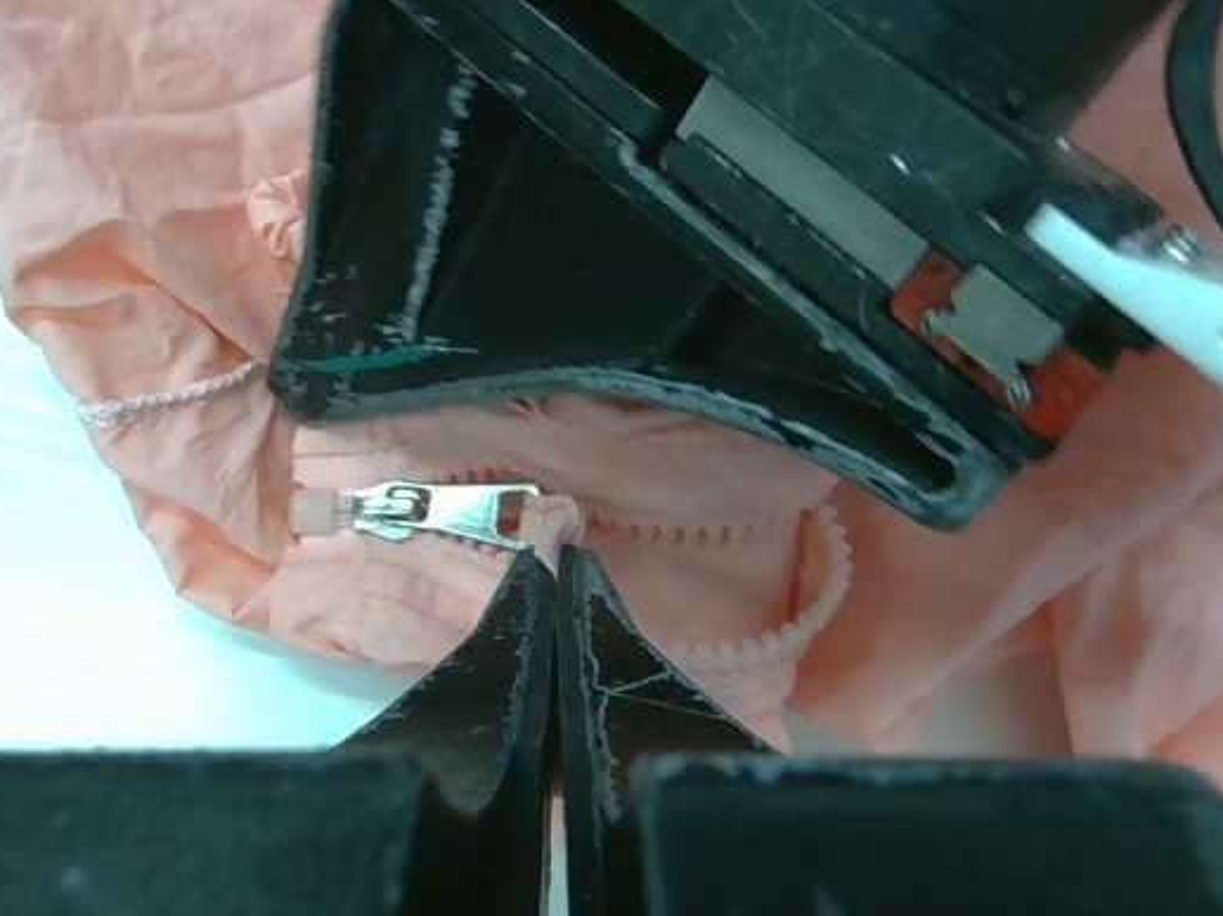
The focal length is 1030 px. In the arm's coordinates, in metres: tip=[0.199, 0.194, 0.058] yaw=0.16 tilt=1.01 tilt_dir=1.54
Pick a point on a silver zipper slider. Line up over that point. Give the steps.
Silver zipper slider: at (400, 507)
Where the gripper would land: (484, 565)
Gap right in the picture ≈ -0.020 m
Gap up in the picture ≈ 0.010 m
Picture right, in the arm's axes = (cos(yaw), sin(yaw)) = (cos(0.16), sin(0.16)) = (0.987, 0.159)
Picture up, in the arm's axes = (-sin(yaw), cos(yaw)) = (-0.159, 0.987)
Move = gap right × picture right + gap up × picture up = -0.020 × (0.987, 0.159) + 0.010 × (-0.159, 0.987) = (-0.021, 0.007) m
Target = tip + move = (0.199, 0.194) + (-0.021, 0.007) = (0.178, 0.201) m
Distance to move = √((-0.021)² + 0.007²) = 0.022 m
Lined up before the move (within 0.02 m)? 0.022 ≥ 0.02, so no
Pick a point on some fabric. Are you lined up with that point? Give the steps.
Fabric: at (31, 46)
Where the gripper would land: (484, 565)
Gap right in the picture ≈ -0.079 m
Gap up in the picture ≈ 0.084 m
Picture right, in the arm's axes = (cos(yaw), sin(yaw)) = (cos(0.16), sin(0.16)) = (0.987, 0.159)
Picture up, in the arm's axes = (-sin(yaw), cos(yaw)) = (-0.159, 0.987)
Move = gap right × picture right + gap up × picture up = -0.079 × (0.987, 0.159) + 0.084 × (-0.159, 0.987) = (-0.091, 0.070) m
Target = tip + move = (0.199, 0.194) + (-0.091, 0.070) = (0.108, 0.264) m
Distance to move = √((-0.091)² + 0.070²) = 0.115 m
Lined up (within 0.02 m)? 0.115 ≥ 0.02, so no
